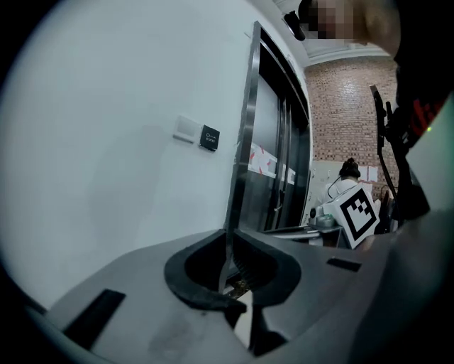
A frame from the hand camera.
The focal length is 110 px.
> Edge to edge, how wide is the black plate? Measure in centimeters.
7.0 centimetres
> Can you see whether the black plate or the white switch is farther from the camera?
The black plate
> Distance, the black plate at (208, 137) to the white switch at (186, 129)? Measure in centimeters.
9.3 centimetres
